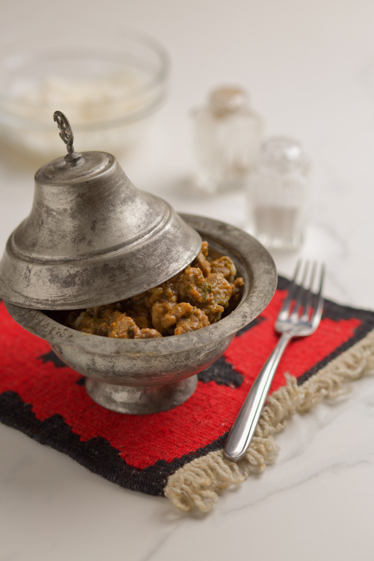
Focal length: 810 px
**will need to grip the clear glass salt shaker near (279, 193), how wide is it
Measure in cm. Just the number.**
3.9

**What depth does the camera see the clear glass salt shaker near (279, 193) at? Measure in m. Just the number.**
0.537

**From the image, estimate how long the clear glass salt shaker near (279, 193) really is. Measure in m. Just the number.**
0.074

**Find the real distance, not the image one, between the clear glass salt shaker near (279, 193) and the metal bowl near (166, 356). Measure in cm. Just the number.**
22.0

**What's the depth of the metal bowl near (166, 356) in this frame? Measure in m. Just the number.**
0.348

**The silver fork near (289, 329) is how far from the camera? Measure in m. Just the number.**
0.446

